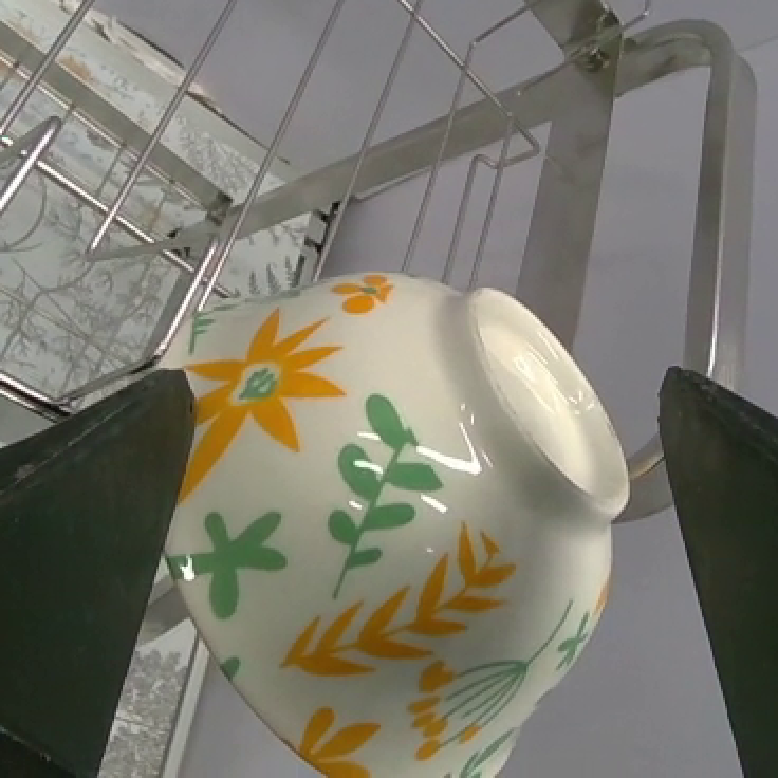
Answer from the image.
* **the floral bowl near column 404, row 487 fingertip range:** 2 centimeters.
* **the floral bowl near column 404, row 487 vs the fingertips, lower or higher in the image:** Lower.
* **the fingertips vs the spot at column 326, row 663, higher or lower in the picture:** Higher.
